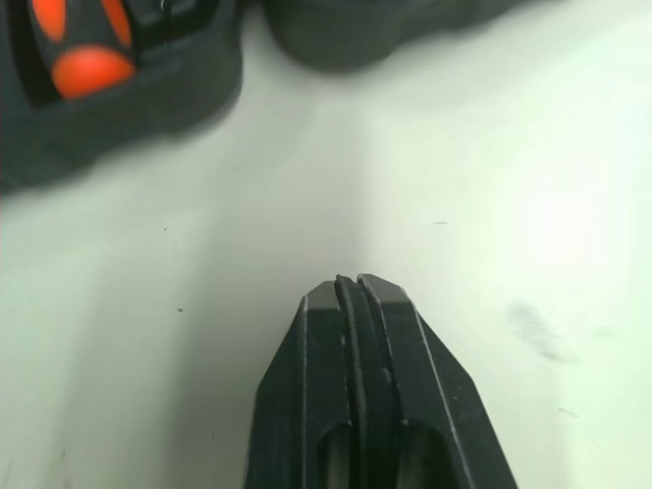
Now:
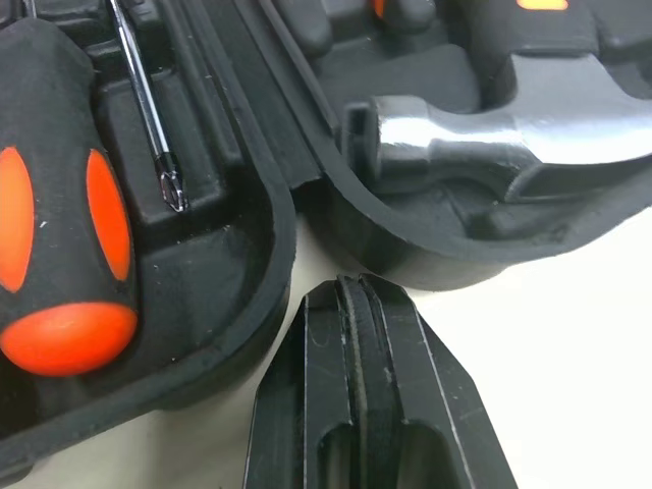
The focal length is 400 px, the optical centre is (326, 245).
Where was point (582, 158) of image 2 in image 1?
out of view
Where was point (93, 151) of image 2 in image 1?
out of view
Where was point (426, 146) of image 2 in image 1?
out of view
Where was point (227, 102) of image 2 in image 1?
out of view
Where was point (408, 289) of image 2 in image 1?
[330, 73]
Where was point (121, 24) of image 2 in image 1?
out of view
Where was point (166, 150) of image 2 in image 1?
out of view
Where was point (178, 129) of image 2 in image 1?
out of view
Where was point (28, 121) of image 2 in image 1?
out of view
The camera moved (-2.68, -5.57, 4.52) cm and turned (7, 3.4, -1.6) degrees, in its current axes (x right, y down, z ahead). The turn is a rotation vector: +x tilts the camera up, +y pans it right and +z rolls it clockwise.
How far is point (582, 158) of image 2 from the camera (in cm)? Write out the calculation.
Match in image 1: out of view, so can't triangulate
Estimated depth ≈ 9.0 cm
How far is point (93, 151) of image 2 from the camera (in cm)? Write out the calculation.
Match in image 1: out of view, so can't triangulate
Estimated depth ≈ 9.4 cm
